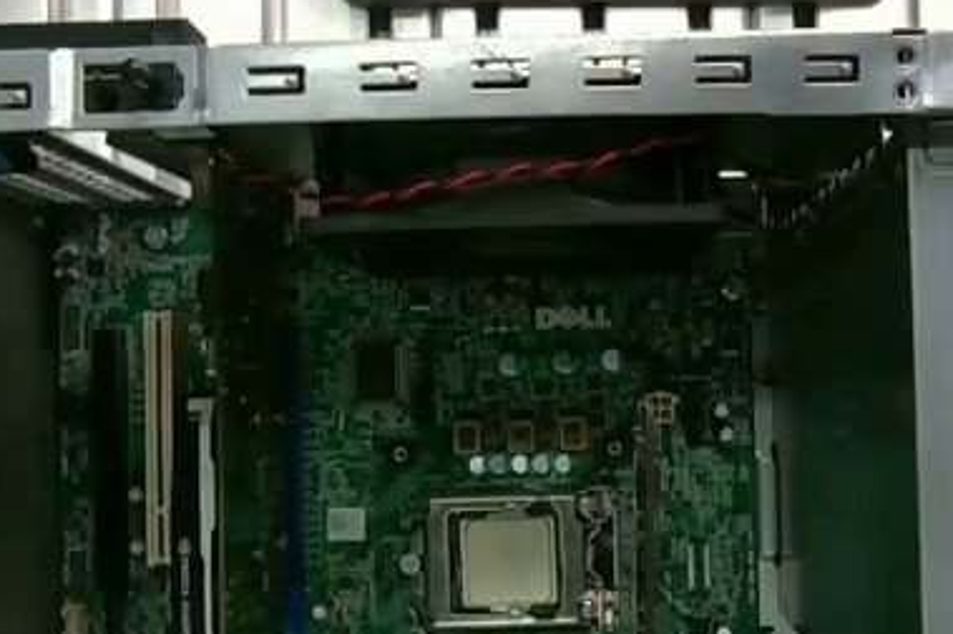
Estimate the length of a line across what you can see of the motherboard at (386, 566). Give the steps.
Physical size ≈ 24.4 cm
Endpoints: (63, 563), (757, 570)
Size in pixels = sqrt((757 - 63)^2 + (570 - 563)^2) = 694 px
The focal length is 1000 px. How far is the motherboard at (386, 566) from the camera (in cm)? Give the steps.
Distance = focal length * physical size / size in pixels = 1000 * 24.4 / 694 = 35.2 cm
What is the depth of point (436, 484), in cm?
35.1
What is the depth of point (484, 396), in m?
0.353
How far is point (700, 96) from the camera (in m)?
0.199
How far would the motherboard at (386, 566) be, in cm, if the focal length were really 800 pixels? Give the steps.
Distance = focal length * physical size / size in pixels = 800 * 24.4 / 694 = 28.1 cm
